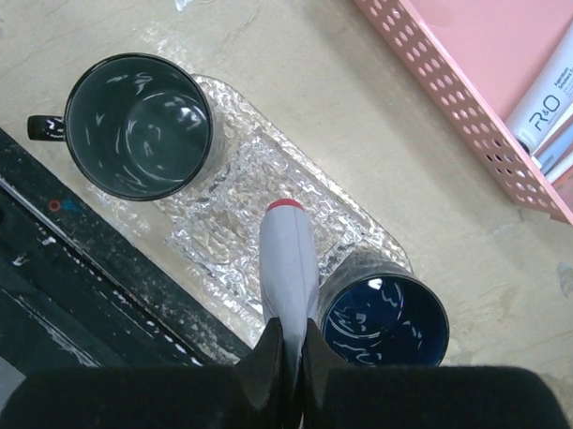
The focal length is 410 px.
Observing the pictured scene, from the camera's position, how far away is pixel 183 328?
367 mm

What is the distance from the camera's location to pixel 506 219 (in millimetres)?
356

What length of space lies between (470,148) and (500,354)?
7.67 inches

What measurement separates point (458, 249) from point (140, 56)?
0.965 ft

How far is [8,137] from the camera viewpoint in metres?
0.346

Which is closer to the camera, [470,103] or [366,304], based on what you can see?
[470,103]

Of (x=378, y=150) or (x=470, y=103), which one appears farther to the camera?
(x=378, y=150)

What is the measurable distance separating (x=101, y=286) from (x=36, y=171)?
112mm

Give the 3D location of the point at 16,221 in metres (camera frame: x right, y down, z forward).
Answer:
(-0.228, 0.006, 0.348)

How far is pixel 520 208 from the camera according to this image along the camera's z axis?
0.355 metres

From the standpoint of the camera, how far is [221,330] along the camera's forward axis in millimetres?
368

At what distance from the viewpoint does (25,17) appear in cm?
33.2

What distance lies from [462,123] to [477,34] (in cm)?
8.3

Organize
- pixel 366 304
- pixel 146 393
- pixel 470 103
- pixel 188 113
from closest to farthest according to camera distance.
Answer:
pixel 146 393 → pixel 470 103 → pixel 188 113 → pixel 366 304

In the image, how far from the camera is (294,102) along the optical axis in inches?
13.46

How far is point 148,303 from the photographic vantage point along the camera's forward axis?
0.365m

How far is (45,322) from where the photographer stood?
354mm

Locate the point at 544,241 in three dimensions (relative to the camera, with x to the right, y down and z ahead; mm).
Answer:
(234, 24, 359)

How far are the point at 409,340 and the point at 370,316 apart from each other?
0.149ft

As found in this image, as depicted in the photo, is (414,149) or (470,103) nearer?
(470,103)

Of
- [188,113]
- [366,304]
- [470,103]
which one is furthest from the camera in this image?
[366,304]

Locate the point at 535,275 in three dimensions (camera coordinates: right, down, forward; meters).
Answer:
(0.228, 0.056, 0.362)

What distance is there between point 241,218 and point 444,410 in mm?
241
